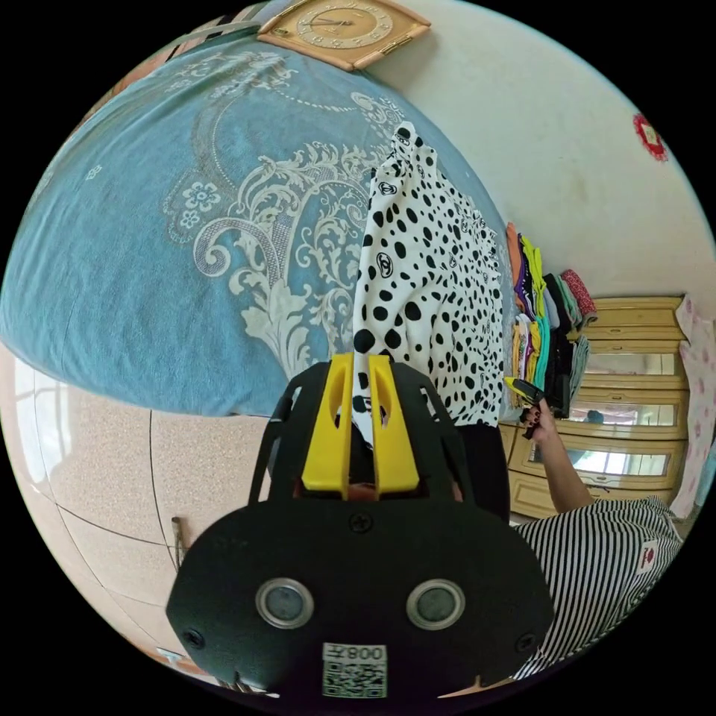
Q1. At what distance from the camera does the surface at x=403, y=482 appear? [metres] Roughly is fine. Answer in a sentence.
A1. The camera is separated from the surface at x=403, y=482 by 0.06 metres.

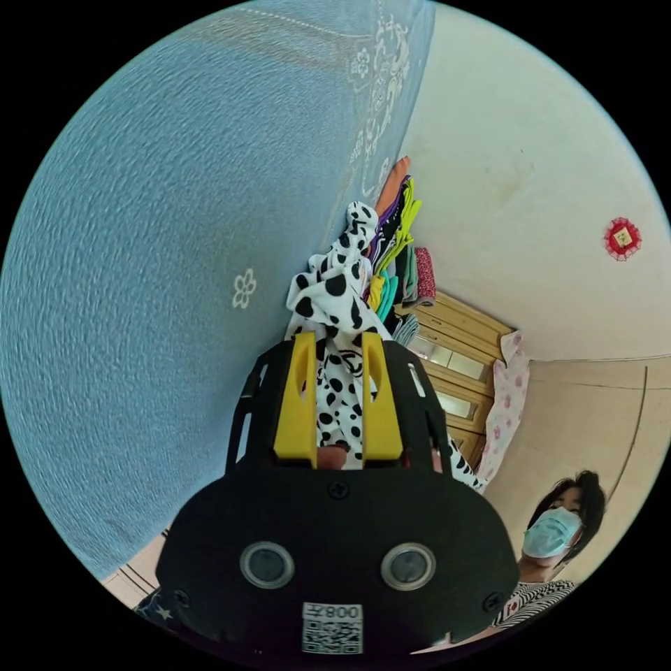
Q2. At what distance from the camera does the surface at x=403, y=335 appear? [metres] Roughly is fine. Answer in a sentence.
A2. The camera is separated from the surface at x=403, y=335 by 1.02 metres.

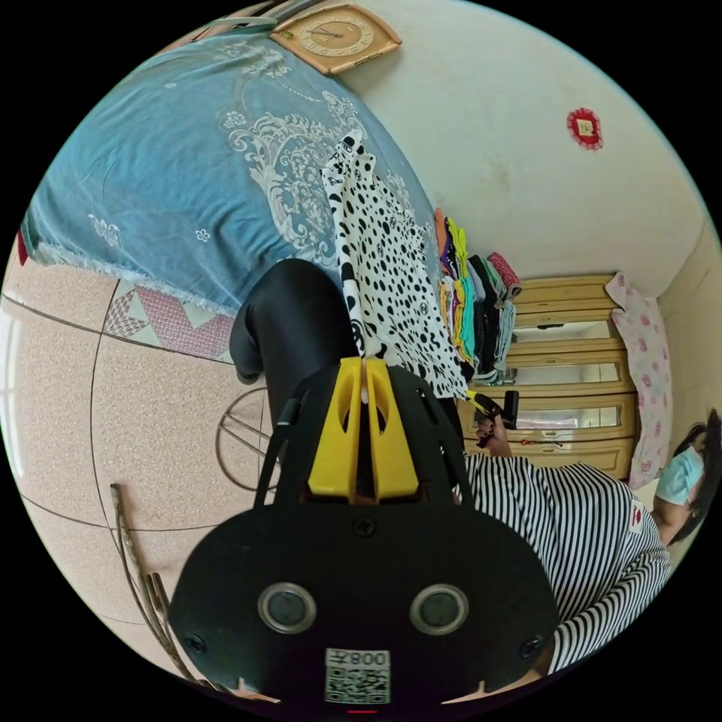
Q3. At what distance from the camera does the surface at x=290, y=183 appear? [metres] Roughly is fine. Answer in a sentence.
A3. The camera is separated from the surface at x=290, y=183 by 0.27 metres.

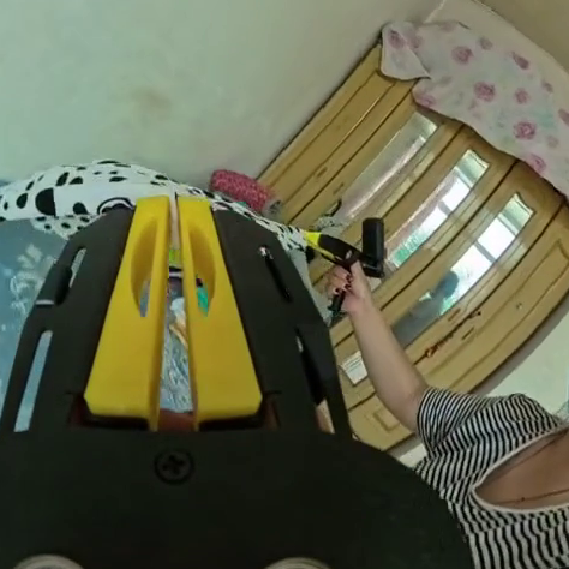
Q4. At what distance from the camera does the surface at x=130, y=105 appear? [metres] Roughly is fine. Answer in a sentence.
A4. The camera is separated from the surface at x=130, y=105 by 1.00 metres.

